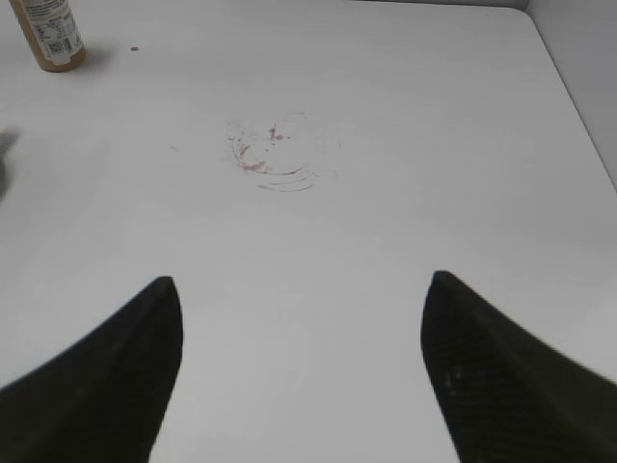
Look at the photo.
Input: What is the depth value of the table located at (271,155)? Use a full sentence.
Output: Relative to the camera, the table located at (271,155) sits at a depth of 43.8 cm.
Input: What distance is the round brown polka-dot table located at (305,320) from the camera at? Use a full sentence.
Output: This photo doesn't show any round brown polka-dot table.
